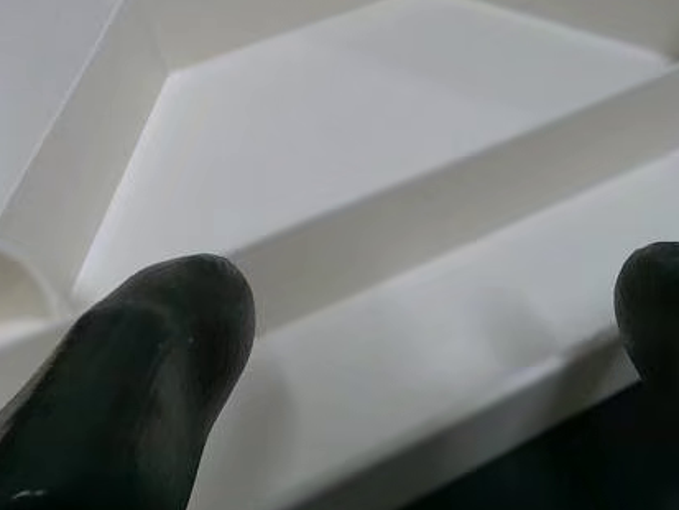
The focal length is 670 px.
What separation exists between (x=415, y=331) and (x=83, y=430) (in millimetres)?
97

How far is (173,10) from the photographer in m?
0.202

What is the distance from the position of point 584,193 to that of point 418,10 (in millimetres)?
96

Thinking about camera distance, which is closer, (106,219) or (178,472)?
(178,472)

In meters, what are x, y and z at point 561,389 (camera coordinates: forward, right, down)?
(0.116, 0.039, 0.023)

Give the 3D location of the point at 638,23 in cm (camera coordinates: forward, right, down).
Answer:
(20.3, 9.4, -7.2)

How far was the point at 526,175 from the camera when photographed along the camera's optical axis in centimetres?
16.2

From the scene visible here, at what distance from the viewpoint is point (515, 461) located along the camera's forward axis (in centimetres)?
12.5

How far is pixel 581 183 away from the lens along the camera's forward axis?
0.170 meters

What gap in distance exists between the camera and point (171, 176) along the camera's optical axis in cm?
19.2

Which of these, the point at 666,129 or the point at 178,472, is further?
the point at 666,129

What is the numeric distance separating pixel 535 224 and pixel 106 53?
127mm

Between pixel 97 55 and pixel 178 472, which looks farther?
pixel 97 55

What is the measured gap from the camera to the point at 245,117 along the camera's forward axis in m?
0.206

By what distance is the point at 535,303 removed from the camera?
0.496 ft

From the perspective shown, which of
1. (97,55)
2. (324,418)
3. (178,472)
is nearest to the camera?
(178,472)

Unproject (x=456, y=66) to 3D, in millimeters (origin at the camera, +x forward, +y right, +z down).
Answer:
(212, 37, -61)

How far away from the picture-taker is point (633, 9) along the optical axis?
0.202 metres

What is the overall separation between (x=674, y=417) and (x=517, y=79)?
141mm

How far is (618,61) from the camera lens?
20.2 centimetres

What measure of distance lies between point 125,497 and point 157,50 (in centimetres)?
17.8

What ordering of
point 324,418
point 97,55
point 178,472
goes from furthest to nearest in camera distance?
point 97,55, point 324,418, point 178,472
